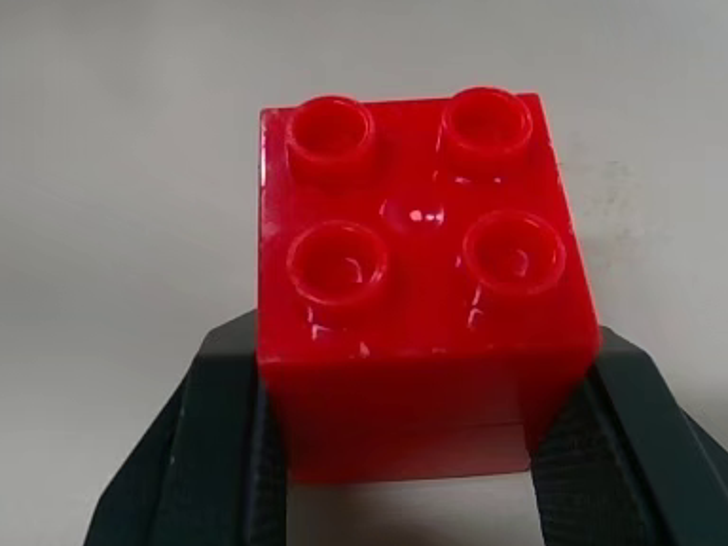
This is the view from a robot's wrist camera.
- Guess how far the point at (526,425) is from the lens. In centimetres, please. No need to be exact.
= 8
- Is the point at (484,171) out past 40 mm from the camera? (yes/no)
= Yes
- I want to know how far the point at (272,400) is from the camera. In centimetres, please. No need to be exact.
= 7
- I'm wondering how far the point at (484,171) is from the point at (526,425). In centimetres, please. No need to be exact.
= 3
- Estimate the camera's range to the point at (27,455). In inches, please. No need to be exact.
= 4
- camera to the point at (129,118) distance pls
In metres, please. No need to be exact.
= 0.13
